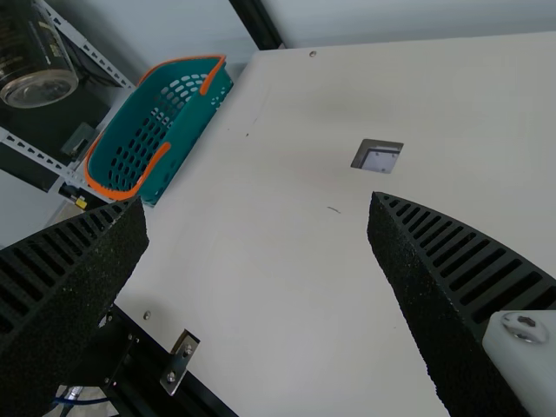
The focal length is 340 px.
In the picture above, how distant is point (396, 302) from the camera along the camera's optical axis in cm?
37.4

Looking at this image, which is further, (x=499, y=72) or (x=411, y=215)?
(x=499, y=72)

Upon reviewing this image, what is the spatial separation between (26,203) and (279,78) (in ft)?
6.515

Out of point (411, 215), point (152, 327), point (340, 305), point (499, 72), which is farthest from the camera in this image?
point (152, 327)

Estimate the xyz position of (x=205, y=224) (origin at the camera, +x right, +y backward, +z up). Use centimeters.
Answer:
(-12.4, -57.6, -2.8)

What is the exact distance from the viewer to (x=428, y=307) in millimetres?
75

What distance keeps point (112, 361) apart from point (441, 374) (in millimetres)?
572

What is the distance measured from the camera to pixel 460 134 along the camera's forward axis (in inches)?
16.93

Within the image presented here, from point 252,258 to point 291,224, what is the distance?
7.5 centimetres

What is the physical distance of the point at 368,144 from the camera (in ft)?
1.614

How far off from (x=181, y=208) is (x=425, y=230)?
1.920 feet

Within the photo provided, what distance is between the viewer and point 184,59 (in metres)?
0.821

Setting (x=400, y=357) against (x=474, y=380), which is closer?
(x=474, y=380)

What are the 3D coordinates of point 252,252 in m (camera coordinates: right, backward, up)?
(-0.039, -0.502, -0.065)

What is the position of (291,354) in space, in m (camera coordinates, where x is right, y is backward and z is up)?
(0.015, -0.403, -0.173)

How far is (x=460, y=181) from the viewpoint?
0.402 meters

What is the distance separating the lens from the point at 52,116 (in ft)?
3.541

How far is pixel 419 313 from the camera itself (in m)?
0.080

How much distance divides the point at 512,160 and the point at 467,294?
15.66 inches

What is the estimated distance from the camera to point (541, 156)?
0.370 metres

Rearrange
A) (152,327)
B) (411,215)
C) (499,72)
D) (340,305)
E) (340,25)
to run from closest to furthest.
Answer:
(411,215) → (340,305) → (499,72) → (152,327) → (340,25)

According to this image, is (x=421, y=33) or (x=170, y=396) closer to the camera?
(x=170, y=396)

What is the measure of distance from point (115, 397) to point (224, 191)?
360 mm
